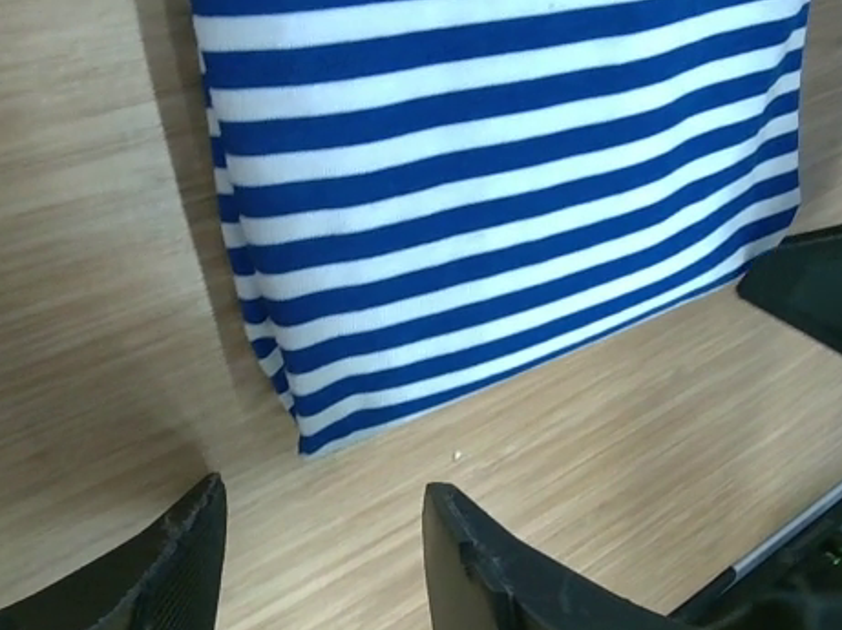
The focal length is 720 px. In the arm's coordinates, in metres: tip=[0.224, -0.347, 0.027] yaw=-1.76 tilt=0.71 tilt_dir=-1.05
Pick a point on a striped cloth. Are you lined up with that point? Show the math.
Striped cloth: pixel (483, 165)
Going straight down, the gripper lands at: (292, 463)
Error right in the picture ≈ 0.027 m
Error up in the picture ≈ 0.064 m
Picture right, in the arm's axes = (cos(yaw), sin(yaw)) = (cos(-1.76), sin(-1.76)) = (-0.188, -0.982)
Picture up, in the arm's axes = (-sin(yaw), cos(yaw)) = (0.982, -0.188)
Move = error right × picture right + error up × picture up = 0.027 × (-0.188, -0.982) + 0.064 × (0.982, -0.188) = (0.058, -0.039) m
Target = tip + move = (0.224, -0.347) + (0.058, -0.039) = (0.282, -0.386) m
Length of the move = √(0.058² + (-0.039)²) = 0.070 m
Lined up (within 0.02 m)? 0.070 ≥ 0.02, so no
